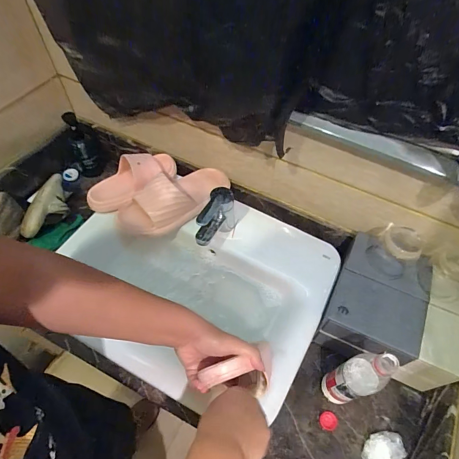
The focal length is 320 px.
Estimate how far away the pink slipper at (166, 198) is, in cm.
69.1
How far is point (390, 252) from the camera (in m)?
0.578
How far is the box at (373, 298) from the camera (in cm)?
66.2
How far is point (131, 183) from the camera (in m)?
0.687
